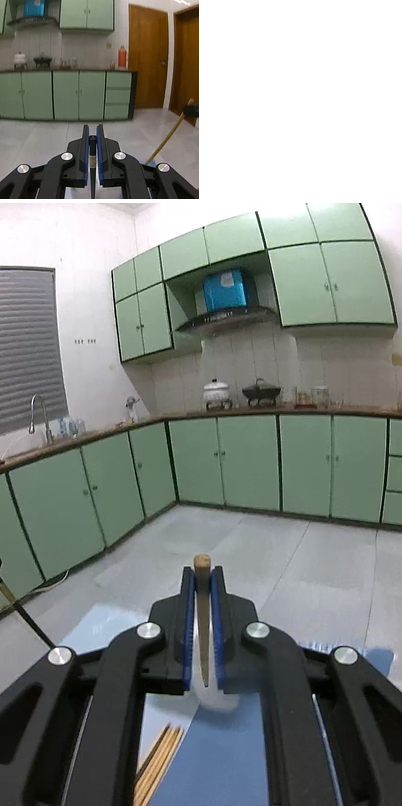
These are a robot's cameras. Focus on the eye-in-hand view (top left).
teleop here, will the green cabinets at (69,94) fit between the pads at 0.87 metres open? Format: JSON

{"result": true}

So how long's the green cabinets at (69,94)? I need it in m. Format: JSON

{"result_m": 0.71}

